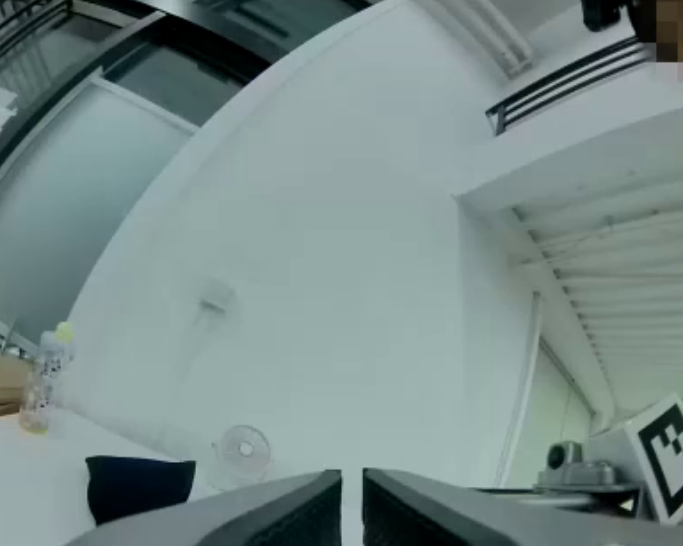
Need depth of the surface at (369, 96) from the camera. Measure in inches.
58.0 in
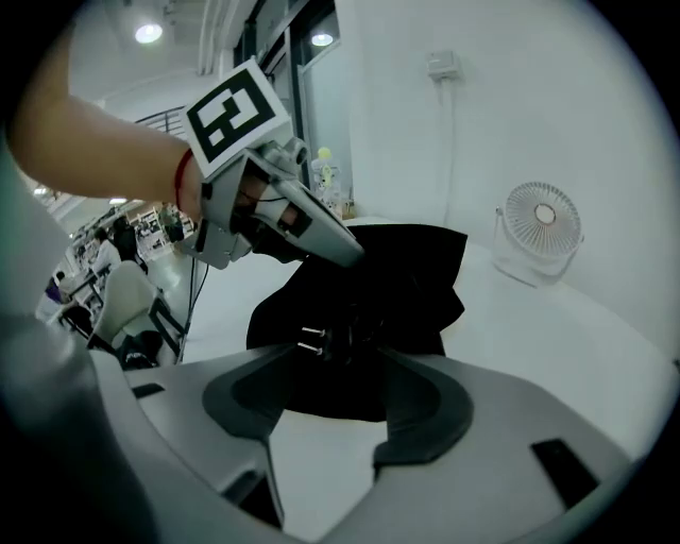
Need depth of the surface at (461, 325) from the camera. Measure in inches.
6.2 in
